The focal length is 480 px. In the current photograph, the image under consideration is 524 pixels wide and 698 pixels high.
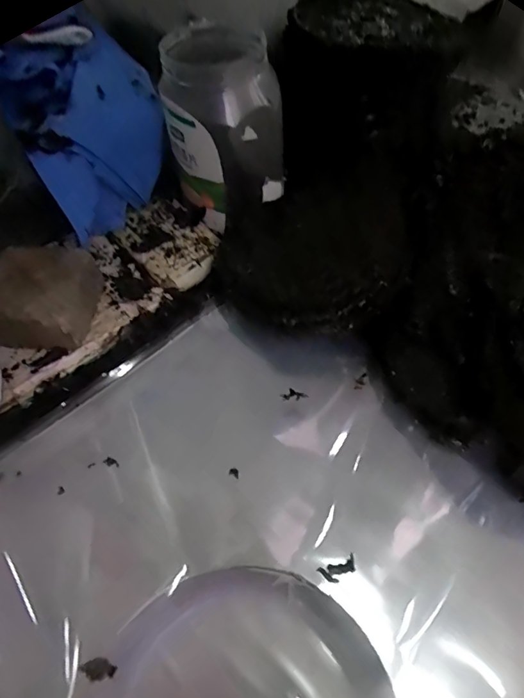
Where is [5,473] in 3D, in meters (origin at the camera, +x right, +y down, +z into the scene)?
(-0.237, 0.115, 0.447)

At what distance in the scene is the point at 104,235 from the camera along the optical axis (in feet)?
1.981

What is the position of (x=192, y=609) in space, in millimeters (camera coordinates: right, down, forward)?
(-54, 203, 378)

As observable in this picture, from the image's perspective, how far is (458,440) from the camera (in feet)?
1.389

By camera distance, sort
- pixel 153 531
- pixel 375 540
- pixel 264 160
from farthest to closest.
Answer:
1. pixel 264 160
2. pixel 153 531
3. pixel 375 540

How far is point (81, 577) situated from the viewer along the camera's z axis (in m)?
0.482

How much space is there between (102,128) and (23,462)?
38.4cm

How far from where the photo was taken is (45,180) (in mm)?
565

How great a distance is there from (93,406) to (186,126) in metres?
0.307

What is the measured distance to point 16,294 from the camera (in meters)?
0.468

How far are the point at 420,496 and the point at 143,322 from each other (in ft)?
1.099

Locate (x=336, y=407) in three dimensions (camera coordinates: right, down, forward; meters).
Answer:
(0.078, 0.061, 0.504)

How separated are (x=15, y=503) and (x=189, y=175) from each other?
395 mm

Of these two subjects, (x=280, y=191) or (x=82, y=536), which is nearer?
(x=82, y=536)

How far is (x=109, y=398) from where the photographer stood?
489 millimetres

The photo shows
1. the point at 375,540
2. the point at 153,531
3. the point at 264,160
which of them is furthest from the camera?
the point at 264,160

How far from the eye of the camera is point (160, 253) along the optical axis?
1.911ft

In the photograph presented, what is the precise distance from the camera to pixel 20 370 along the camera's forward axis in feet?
1.644

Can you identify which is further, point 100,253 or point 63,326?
point 100,253

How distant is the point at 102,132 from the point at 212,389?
33.1 cm

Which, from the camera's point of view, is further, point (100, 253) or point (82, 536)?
point (100, 253)

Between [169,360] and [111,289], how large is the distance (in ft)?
0.387

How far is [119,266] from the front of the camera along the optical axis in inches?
23.06
